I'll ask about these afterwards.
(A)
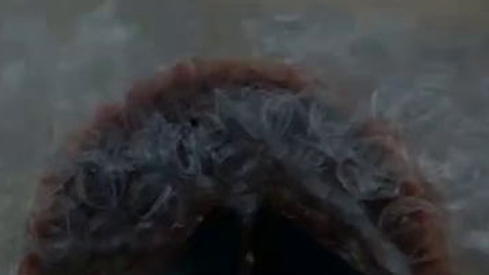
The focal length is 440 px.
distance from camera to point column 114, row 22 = 21.8 cm
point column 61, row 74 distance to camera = 20.8 cm
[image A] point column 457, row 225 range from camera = 20.2 cm
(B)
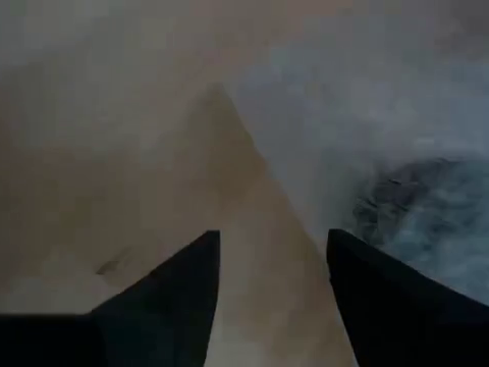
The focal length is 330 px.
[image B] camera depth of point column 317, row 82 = 18.1 cm
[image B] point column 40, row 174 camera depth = 9.5 cm
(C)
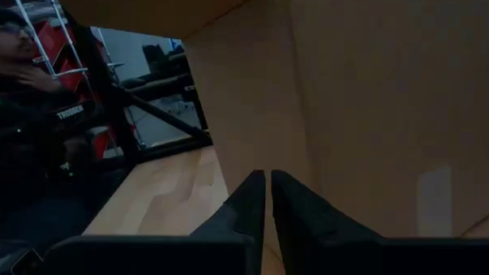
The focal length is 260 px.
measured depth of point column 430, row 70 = 18.3 cm
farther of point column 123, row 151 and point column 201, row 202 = point column 123, row 151
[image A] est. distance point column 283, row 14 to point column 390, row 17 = 5.4 cm
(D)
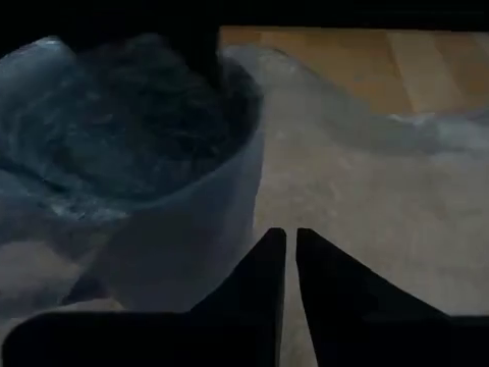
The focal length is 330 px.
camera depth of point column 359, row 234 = 18.5 cm
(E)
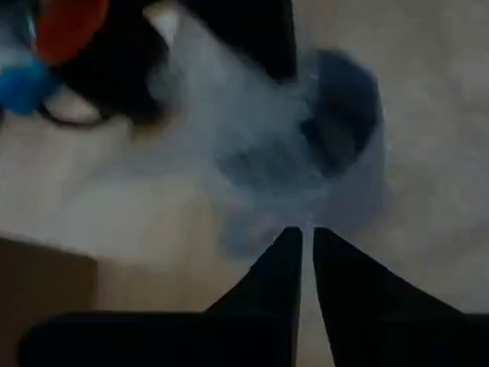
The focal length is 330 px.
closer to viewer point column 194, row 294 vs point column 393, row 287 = point column 393, row 287
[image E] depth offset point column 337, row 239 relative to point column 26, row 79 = -36.2 cm
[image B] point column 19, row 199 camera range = 9.2 cm
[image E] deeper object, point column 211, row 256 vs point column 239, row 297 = point column 211, row 256
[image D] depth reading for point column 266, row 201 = 20.2 cm
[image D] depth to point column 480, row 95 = 26.5 cm
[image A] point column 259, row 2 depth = 22.8 cm
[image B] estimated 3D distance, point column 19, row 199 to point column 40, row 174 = 0.9 cm
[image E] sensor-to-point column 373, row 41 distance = 27.4 cm
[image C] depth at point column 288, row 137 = 17.1 cm
